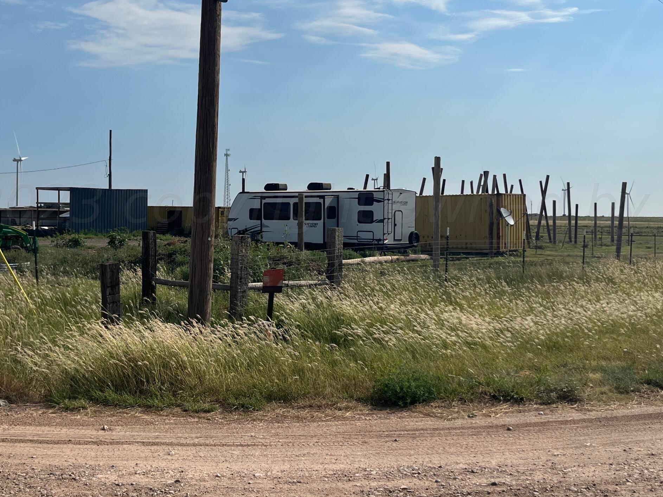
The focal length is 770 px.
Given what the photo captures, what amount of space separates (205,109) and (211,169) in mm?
684

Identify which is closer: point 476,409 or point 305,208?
point 476,409

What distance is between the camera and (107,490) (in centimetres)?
496

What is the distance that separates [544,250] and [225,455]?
93.0 feet

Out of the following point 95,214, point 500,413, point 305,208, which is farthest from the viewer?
point 95,214

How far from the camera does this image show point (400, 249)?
26.6m

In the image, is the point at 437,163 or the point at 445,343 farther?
the point at 437,163

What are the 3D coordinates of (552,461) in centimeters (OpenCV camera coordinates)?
(156, 150, 549)

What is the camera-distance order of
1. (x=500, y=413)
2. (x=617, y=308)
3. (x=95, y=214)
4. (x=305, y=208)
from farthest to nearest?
(x=95, y=214)
(x=305, y=208)
(x=617, y=308)
(x=500, y=413)

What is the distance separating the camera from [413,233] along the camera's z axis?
27.2 meters

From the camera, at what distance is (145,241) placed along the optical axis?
10.2 metres

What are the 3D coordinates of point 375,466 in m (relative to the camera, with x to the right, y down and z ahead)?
(0.31, 1.50, 5.41)

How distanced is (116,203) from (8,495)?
40.9 metres

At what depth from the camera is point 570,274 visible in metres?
16.4

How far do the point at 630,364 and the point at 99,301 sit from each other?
6.71 meters

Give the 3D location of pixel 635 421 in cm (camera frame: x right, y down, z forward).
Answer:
(259, 148, 662)

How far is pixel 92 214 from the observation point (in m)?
43.5

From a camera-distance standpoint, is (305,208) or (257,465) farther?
(305,208)

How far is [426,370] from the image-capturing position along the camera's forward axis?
783 cm

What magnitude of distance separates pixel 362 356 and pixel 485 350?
1.49 metres

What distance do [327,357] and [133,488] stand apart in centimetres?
347

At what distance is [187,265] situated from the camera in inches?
669

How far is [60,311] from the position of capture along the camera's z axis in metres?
10.2
